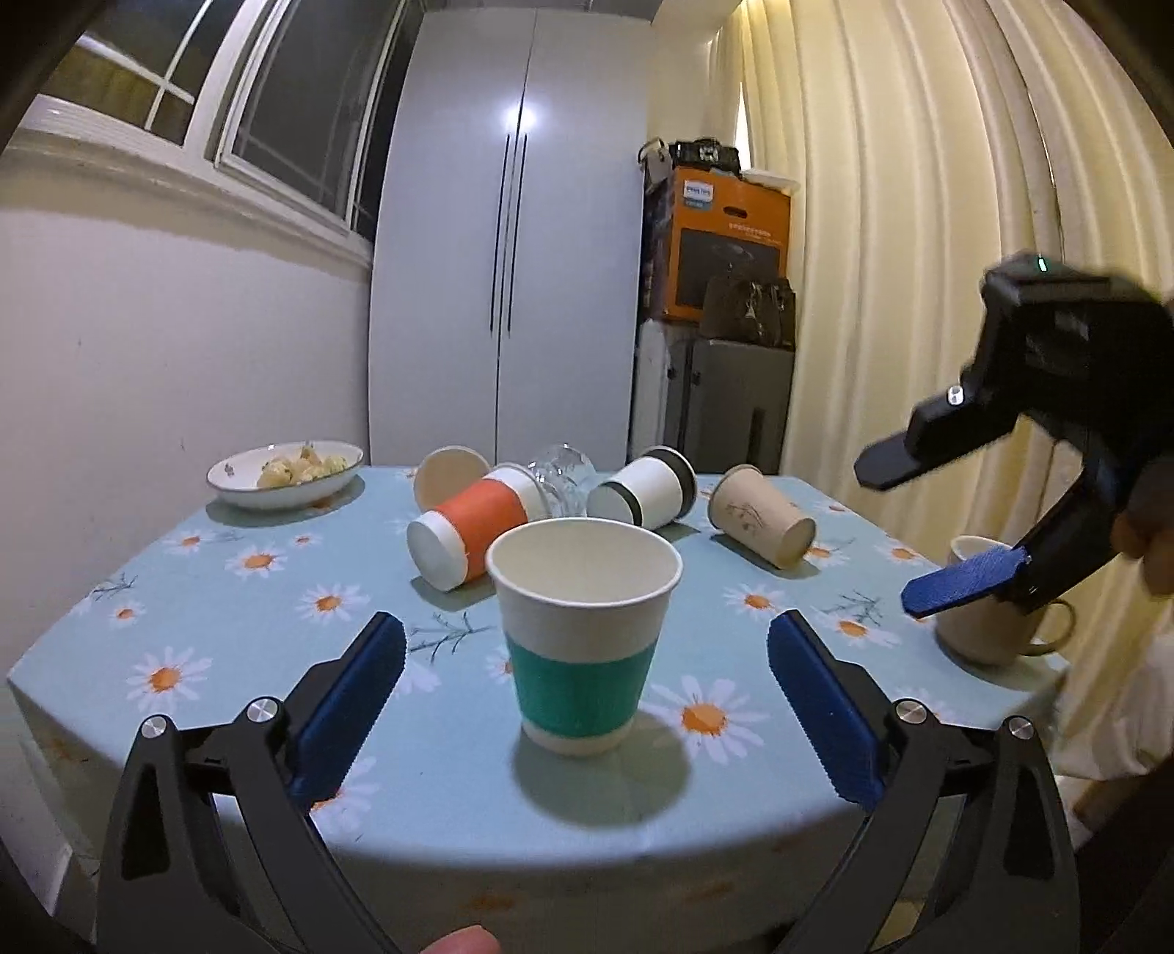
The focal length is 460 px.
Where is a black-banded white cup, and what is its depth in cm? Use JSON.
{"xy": [646, 492], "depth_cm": 39.2}
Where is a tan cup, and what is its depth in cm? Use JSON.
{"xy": [763, 517], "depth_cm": 36.2}
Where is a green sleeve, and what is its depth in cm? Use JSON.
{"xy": [582, 695], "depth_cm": 15.8}
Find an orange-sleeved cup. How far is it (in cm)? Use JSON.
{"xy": [469, 531], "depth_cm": 29.2}
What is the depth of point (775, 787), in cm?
15.6
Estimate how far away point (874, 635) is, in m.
0.27
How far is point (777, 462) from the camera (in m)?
1.29
